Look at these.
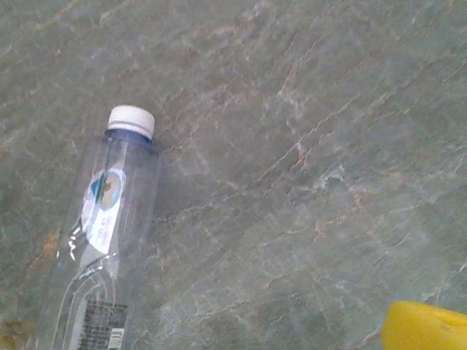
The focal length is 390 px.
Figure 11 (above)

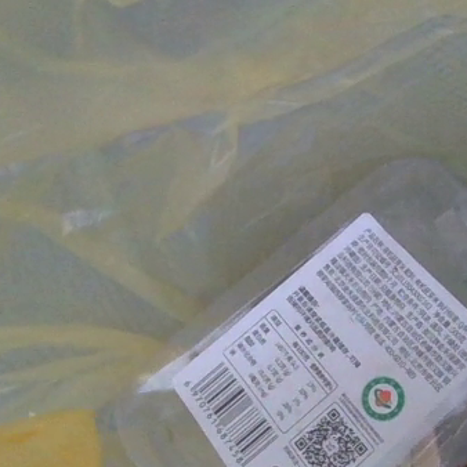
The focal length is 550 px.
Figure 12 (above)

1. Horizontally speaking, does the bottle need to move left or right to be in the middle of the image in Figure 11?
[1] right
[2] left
[1]
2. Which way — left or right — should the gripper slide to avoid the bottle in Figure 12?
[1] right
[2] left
[2]
